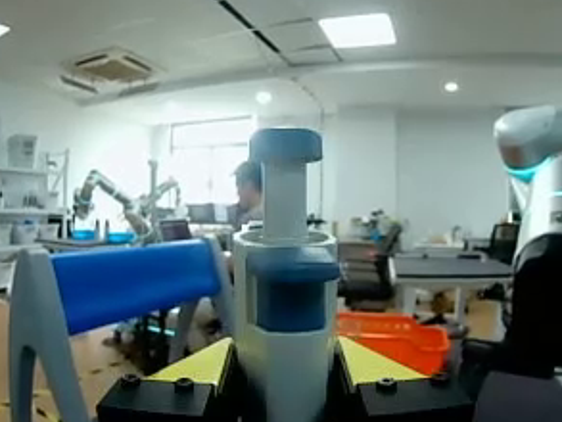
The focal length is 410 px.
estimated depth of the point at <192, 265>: 0.475 metres
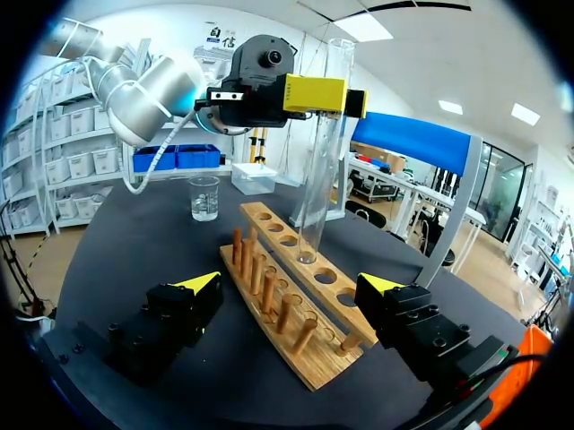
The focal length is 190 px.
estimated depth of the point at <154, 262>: 0.230 metres
